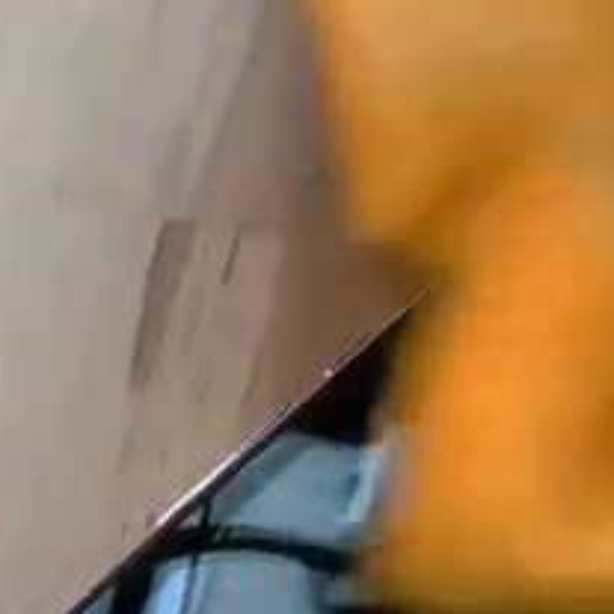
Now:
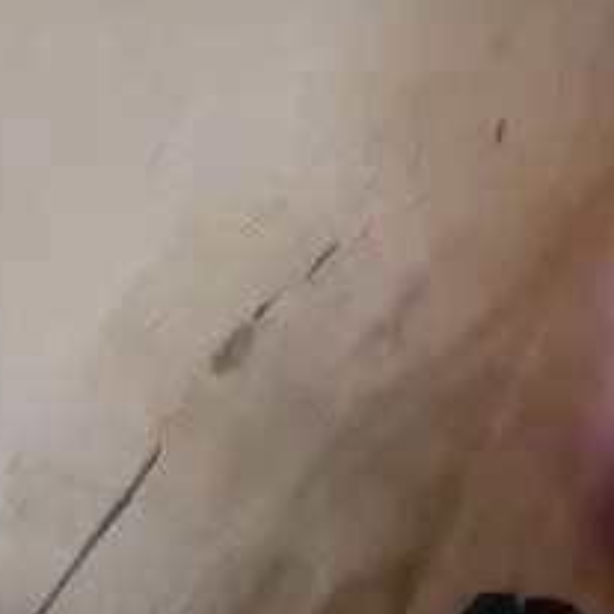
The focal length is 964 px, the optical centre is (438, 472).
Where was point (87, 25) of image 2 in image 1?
out of view
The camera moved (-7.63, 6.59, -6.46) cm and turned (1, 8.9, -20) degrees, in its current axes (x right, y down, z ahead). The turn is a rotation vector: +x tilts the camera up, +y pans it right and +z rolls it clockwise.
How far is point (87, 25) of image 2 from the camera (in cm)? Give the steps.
Match in image 1: out of view, so can't triangulate
Depth ≈ 12.1 cm
